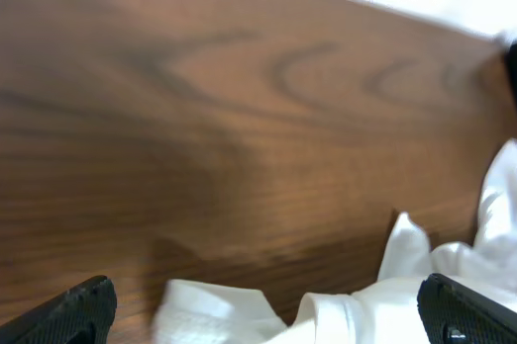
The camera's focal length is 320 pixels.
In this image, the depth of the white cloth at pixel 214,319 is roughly 15.1 cm.
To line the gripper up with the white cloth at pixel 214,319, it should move 2.5 cm to the left and 5.4 cm down.
